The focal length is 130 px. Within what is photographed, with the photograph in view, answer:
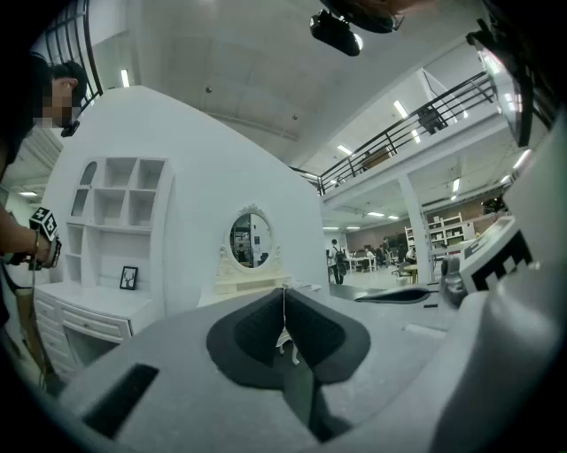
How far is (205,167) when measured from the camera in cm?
121.1

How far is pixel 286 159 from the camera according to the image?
17.809ft

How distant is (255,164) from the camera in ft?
5.062

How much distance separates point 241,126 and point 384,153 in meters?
4.542

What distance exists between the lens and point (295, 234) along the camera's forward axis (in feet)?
5.219

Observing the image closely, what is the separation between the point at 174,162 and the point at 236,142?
77.8cm

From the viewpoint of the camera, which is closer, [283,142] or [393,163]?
[393,163]

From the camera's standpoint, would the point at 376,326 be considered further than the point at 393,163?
No

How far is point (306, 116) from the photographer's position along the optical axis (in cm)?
392.4

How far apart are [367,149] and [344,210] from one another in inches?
93.28

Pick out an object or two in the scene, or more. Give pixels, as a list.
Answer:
- railed mezzanine [416,119]

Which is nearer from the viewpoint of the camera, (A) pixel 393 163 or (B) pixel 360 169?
(A) pixel 393 163

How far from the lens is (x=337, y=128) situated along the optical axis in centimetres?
375.1

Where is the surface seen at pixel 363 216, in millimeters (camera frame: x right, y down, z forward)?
(3443, -310, 5164)

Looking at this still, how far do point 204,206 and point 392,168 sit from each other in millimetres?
3498

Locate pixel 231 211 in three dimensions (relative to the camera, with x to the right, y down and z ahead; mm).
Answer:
(-508, -126, 1274)

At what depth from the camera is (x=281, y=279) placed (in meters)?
1.224

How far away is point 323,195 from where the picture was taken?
417.2 centimetres
